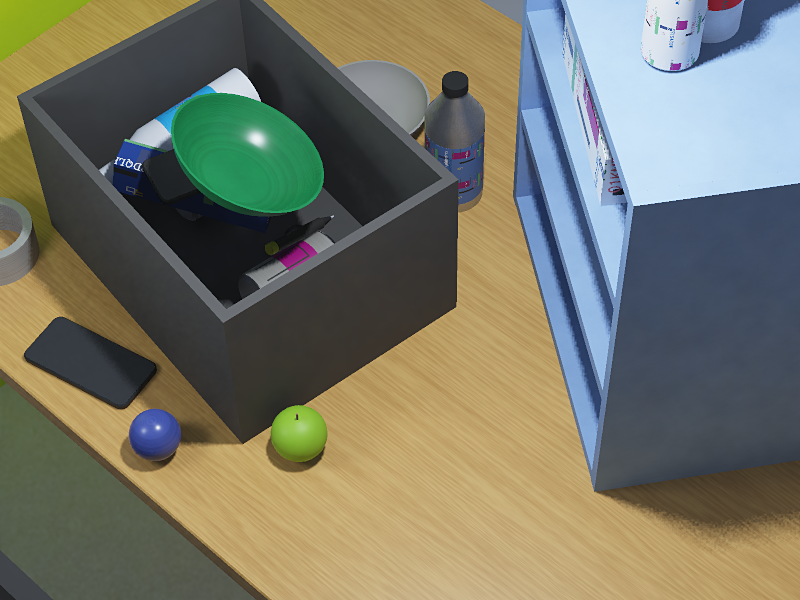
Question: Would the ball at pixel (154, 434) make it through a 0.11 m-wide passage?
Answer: Yes

